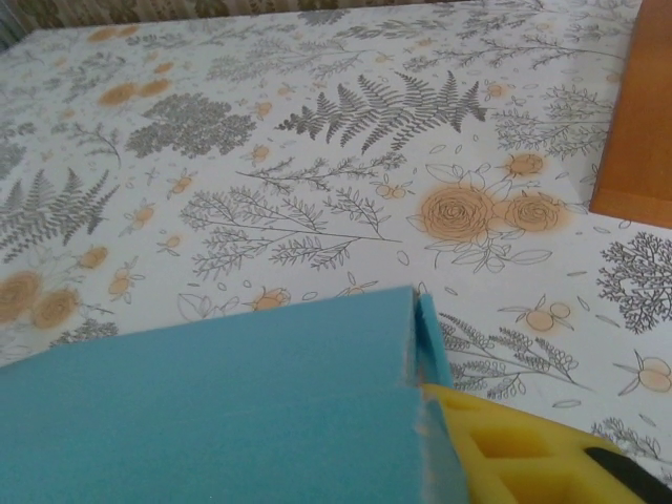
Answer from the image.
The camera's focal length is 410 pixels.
dist the surface at [276, 174] to the surface at [645, 408]?
Answer:
roughly 24.0 centimetres
Can you tell how far the surface at [559, 261] is from the camera?
Answer:
20.7 centimetres from the camera.
Tell me the distance from the camera to the surface at [276, 174].
Answer:
That's 29.0 centimetres.
How far is the surface at [645, 408] from me, looking through this camera?
Answer:
About 16.2 centimetres from the camera.
I need to know if the surface at [422, 265] is closer than 10 centimetres to the camera. Reply YES or NO.
Answer:
NO.
Work out how far the surface at [138, 57] is from the surface at [422, 265].
Answer:
My estimate is 42.7 centimetres.
So how far is the surface at [636, 294] from the surface at [531, 93]?
Answer:
Roughly 16.6 centimetres in a straight line.
From where the camera stands, is the surface at [636, 294] or the surface at [531, 93] closer?
Answer:
the surface at [636, 294]
